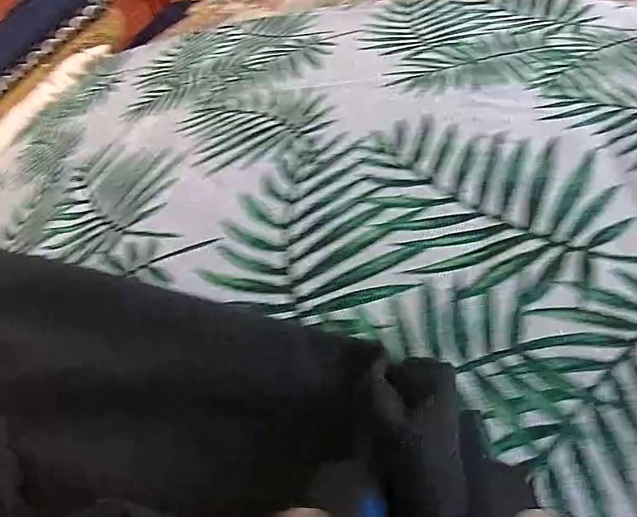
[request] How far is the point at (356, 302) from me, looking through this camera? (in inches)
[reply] It's roughly 7 in from the lens.
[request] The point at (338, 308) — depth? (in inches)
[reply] I'd say 7 in.
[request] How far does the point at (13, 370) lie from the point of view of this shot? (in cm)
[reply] Estimated at 17 cm.
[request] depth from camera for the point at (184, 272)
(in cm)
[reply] It's 20 cm away.
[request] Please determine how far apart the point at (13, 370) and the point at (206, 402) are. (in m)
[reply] Looks like 0.09 m.
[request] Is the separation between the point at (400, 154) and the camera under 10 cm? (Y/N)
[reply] N.
